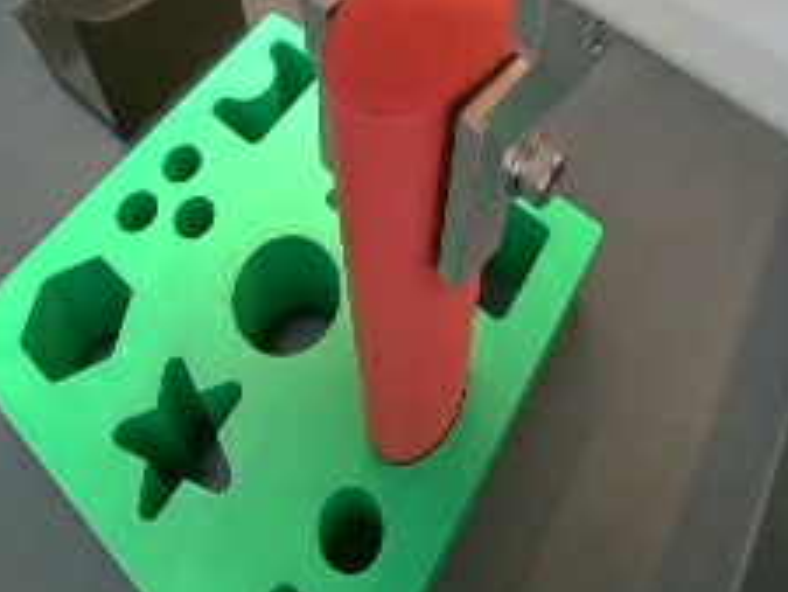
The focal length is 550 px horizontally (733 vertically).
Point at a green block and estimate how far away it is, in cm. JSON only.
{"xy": [236, 485], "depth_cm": 22.4}
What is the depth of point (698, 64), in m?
0.07
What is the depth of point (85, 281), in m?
0.28
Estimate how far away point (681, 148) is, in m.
0.36
